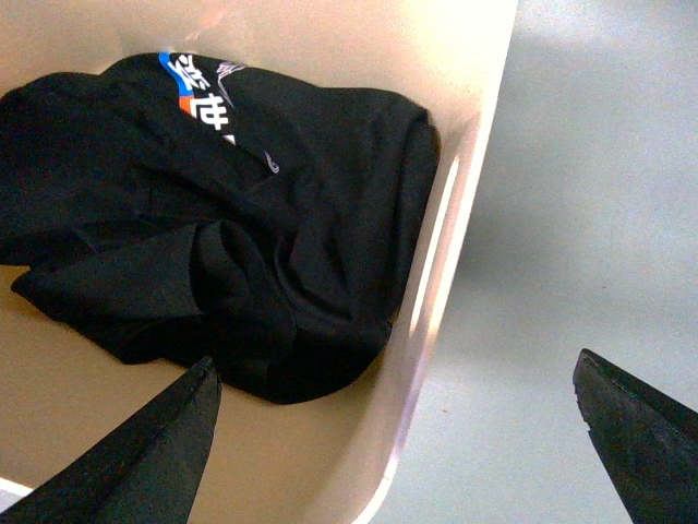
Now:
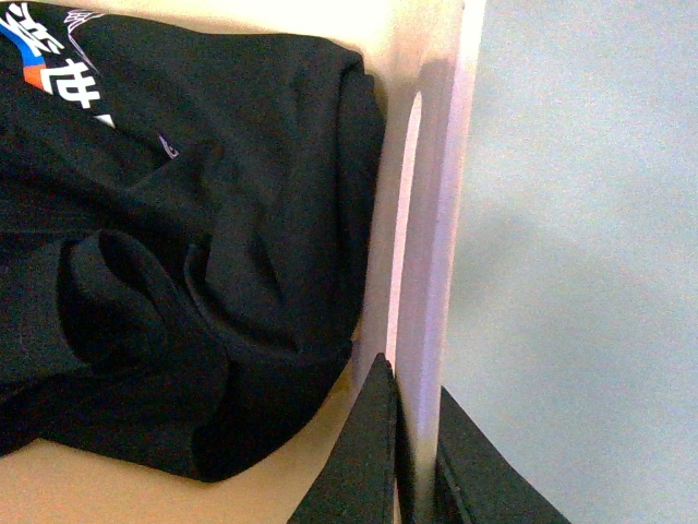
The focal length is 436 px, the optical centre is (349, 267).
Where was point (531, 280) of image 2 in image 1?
[558, 286]
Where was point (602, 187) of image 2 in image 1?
[639, 198]
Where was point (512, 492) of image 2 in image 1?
on the gripper
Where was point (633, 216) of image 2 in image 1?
[670, 230]
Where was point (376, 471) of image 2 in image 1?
on the gripper
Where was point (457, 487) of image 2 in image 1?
on the gripper
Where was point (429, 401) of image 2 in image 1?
on the gripper
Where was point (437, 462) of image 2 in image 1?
on the gripper
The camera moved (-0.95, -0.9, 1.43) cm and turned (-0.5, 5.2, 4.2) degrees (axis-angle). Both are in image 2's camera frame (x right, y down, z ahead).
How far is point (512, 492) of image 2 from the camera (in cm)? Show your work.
Match in image 1: it moves with the camera, so can't triangulate
Depth by eye: about 6.2 cm
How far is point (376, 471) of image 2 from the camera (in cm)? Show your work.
Match in image 1: it moves with the camera, so can't triangulate
Depth by eye: about 6.6 cm
